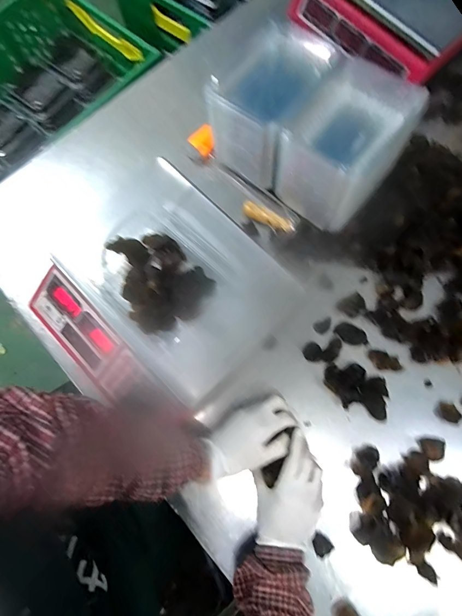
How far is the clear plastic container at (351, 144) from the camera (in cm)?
52.0
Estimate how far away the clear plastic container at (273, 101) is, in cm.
56.4
